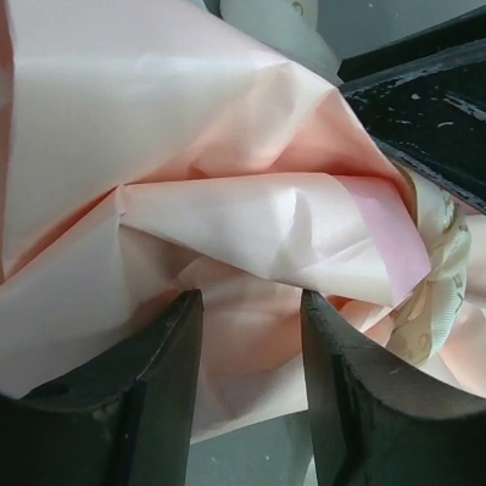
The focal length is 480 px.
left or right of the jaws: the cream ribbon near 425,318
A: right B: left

A

